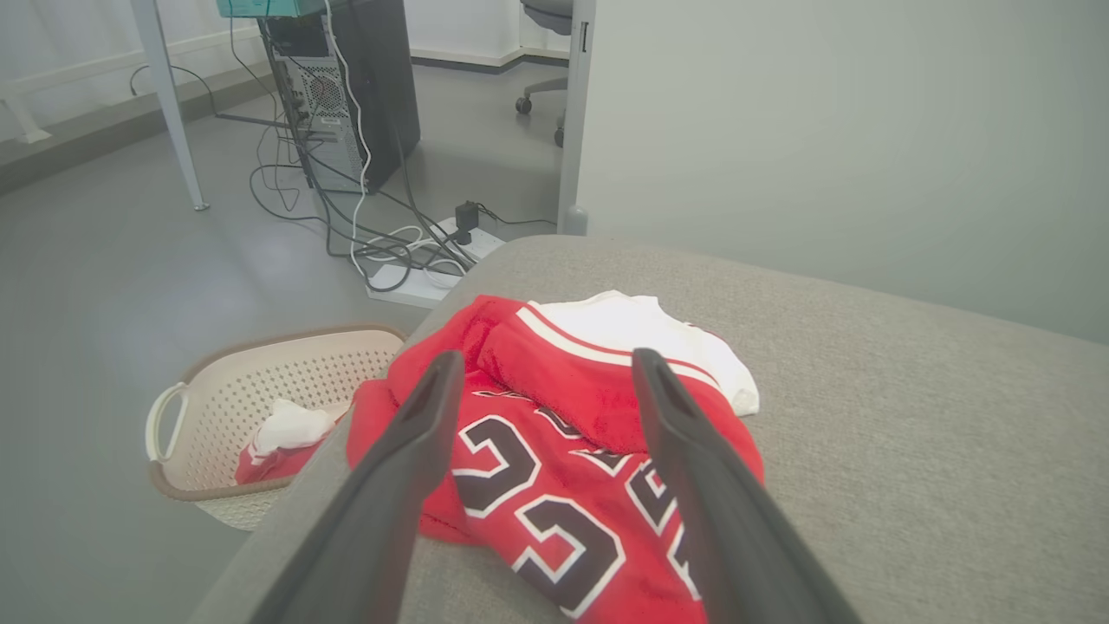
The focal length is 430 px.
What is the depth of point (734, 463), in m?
0.07
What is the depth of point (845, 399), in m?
0.26
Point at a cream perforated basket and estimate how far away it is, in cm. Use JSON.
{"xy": [309, 369], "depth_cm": 63.7}
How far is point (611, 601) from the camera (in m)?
0.14
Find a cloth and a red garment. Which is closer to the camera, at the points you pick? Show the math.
Cloth: pixel (279, 449), depth ~ 54.3 cm
Red garment: pixel (552, 495), depth ~ 16.6 cm
Depths: 16.6 < 54.3
Closer: red garment
